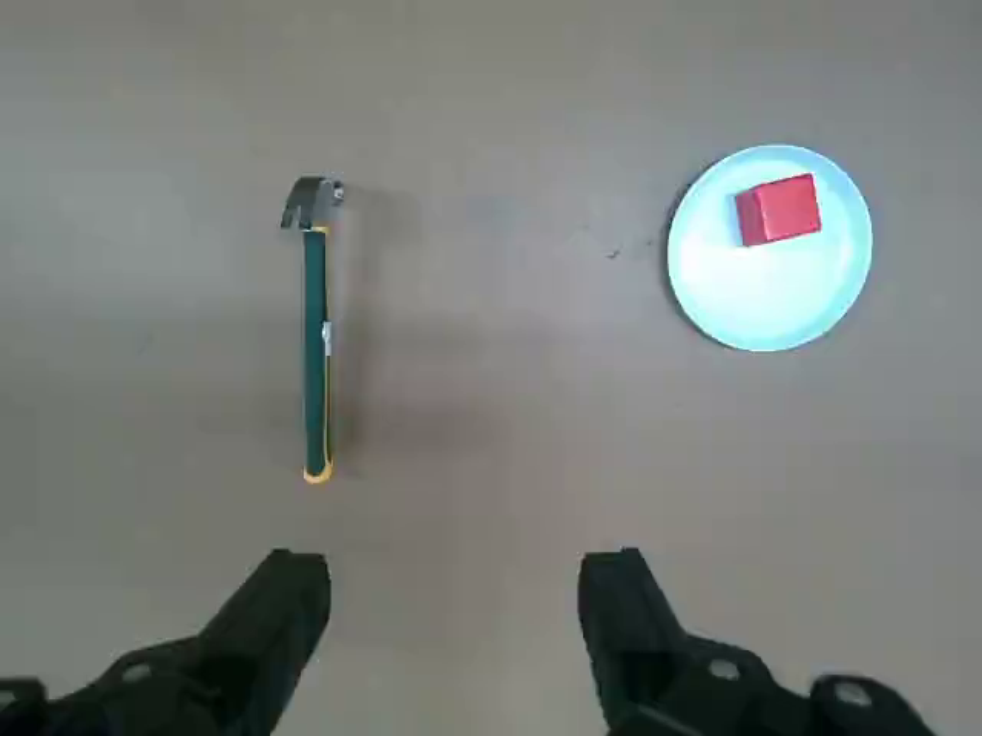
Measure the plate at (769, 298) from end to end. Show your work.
True span ≈ 18.2 cm
Endpoints: (770, 146), (770, 350)
Span in the image = 350 - 146 = 204 px
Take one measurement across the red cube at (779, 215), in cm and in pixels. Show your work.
True span ≈ 4.7 cm
Endpoints: (772, 183), (785, 238)
Span in the image = sqrt((785 - 772)^2 + (238 - 183)^2) = 57 px
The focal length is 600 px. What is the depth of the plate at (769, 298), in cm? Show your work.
Distance = focal length * true span / span in the image = 600 * 18.2 / 204 = 53.5 cm
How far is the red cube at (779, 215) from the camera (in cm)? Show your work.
Distance = focal length * true span / span in the image = 600 * 4.7 / 57 = 49.5 cm
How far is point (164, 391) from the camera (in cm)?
58.0
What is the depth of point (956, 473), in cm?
57.8
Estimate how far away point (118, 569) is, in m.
0.61
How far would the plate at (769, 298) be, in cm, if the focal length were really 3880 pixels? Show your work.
Distance = focal length * true span / span in the image = 3880 * 18.2 / 204 = 346.2 cm
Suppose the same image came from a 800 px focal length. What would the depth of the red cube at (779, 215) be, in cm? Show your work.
Distance = focal length * true span / span in the image = 800 * 4.7 / 57 = 66.0 cm
